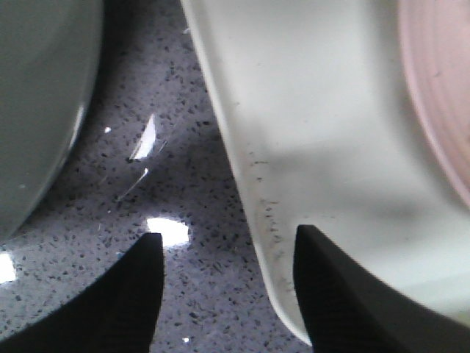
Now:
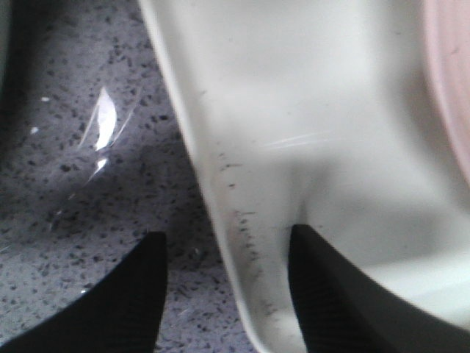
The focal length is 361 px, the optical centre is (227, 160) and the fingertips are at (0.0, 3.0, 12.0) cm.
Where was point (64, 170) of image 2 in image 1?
[128, 162]
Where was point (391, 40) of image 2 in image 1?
[386, 66]
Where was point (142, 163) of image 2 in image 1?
[188, 158]
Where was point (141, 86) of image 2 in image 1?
[189, 98]
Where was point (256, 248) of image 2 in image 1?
[279, 232]
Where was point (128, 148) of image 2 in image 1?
[178, 146]
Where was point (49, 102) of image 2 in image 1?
[120, 109]
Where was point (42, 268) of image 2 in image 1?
[106, 240]
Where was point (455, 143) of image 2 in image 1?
[434, 147]
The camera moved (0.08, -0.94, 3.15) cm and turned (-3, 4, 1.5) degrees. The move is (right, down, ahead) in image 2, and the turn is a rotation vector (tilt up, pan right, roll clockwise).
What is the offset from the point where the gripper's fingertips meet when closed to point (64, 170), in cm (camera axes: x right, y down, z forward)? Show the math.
In image 1: (128, 162)
Lens distortion: small
Without the rotation = (128, 162) rotated by (3, -4, -1.5) degrees = (100, 146)
Disparity in x = 100 − 64 = 36 px
Pixels from centre = 100 − 227 = -127 px
Depth = (focal length × move right − pixels from centre × move ahead) / disparity = (361 × 0.08 − (-127) × 3.15) / 36 = (28.88 − (-400.05)) / 36 = 428.93 / 36 = 11.9 cm
Right of the camera = (x − centre x) × depth / focal length = (64 − 227) × 11.9 / 361 = -5.4 cm
Down from the camera = (y − centre y) × depth / focal length = (170 − 160) × 11.9 / 361 = 0.3 cm
From the fingertips = (right, down, depth) − fingertips = (-5.4, 0.3, 11.9) − (0.0, 3.0, 12.0) = (-5.4, -2.7, -0.1) cm
Would closing now pinch that exact spot? no
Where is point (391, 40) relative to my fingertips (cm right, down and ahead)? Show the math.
In image 1: (386, 66)
Lens distortion: small
Without the rotation = (386, 66) rotated by (3, -4, -1.5) degrees = (356, 45)
Disparity in x = 356 − 391 = -35 px
Pixels from centre = 356 − 227 = 129 px
Depth = (focal length × move right − pixels from centre × move ahead) / disparity = (361 × 0.08 − 129 × 3.15) / (-35) = (28.88 − 406.35) / (-35) = -377.47 / (-35) = 10.8 cm
Right of the camera = (x − centre x) × depth / focal length = (391 − 227) × 10.8 / 361 = 4.9 cm
Down from the camera = (y − centre y) × depth / focal length = (40 − 160) × 10.8 / 361 = -3.6 cm
From the fingertips = (right, down, depth) − fingertips = (4.9, -3.6, 10.8) − (0.0, 3.0, 12.0) = (4.9, -6.6, -1.2) cm
Would closing now pinch that exact spot? no
